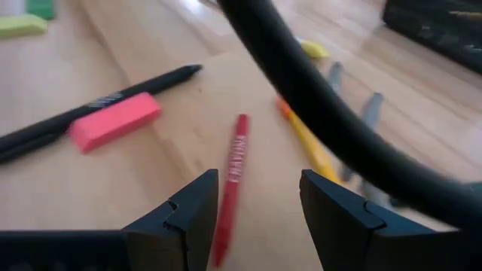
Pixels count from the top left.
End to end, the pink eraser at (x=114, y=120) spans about 5.1 centimeters.
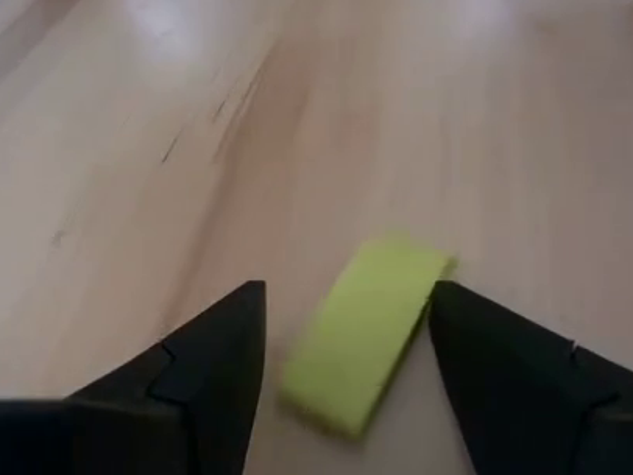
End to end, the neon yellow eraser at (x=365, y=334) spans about 4.7 centimeters.
